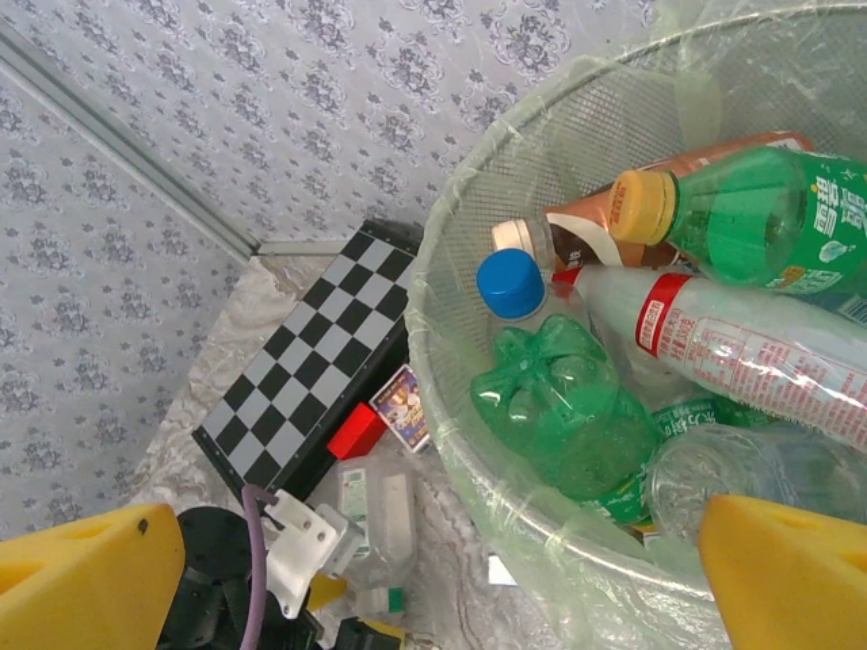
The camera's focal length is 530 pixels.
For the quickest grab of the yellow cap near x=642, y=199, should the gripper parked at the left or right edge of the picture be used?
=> right
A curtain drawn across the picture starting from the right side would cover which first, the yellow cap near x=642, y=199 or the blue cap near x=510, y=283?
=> the yellow cap
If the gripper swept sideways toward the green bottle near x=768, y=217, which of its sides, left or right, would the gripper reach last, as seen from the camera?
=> right
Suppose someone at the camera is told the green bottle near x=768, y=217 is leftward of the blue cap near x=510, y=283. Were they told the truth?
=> no
